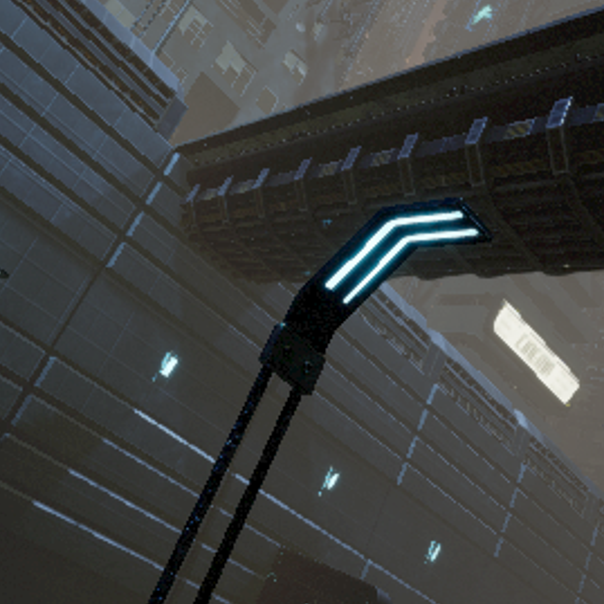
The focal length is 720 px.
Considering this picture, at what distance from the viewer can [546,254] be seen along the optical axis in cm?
1238

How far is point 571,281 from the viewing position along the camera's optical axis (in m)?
54.3

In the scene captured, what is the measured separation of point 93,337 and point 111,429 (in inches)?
86.3

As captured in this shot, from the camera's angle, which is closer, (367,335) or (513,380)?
(367,335)

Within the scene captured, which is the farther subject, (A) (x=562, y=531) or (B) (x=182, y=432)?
(A) (x=562, y=531)

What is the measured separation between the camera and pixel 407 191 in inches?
487

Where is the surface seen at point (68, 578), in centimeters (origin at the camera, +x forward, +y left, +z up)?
(1619, 535, -621)

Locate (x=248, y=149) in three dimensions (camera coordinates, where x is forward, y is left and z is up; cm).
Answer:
(1681, 134, 365)

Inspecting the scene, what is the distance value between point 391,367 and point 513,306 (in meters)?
26.7

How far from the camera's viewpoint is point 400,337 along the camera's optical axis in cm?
2411

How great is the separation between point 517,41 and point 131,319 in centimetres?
1058

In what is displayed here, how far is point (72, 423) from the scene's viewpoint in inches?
630

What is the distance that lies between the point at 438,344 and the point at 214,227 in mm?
11740

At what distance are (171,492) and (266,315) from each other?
5255 millimetres

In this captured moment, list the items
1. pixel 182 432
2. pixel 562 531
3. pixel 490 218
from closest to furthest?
pixel 490 218, pixel 182 432, pixel 562 531

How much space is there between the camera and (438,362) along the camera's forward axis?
25.4 meters

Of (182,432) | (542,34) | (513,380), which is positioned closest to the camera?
(542,34)

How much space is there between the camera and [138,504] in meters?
17.4

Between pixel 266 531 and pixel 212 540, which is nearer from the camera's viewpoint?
pixel 212 540

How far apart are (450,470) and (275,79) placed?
23102 mm

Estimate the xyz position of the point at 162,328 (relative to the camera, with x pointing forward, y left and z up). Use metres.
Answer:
(17.80, 3.55, -0.64)

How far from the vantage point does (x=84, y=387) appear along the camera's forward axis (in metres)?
16.2

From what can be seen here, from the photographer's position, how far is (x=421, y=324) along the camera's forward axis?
2517 cm
